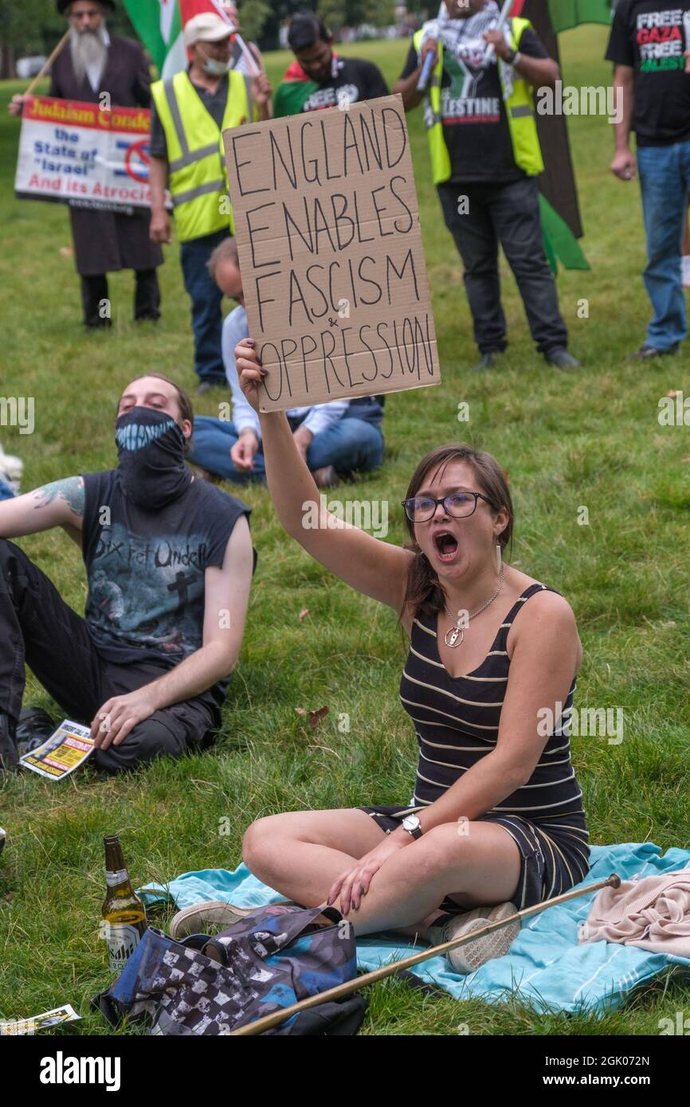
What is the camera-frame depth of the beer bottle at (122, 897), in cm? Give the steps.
Edge pixels: (116, 835), (115, 972)
Physical span parallel to the image plane ≈ 37.1 cm
Span in pixels = √((116 - 115)² + (972 - 835)²) = 137 px
Focal length ≈ 1330 px
Depth = focal length × physical span / span in pixels = 1330 × 37.1 / 137 = 360.2 cm
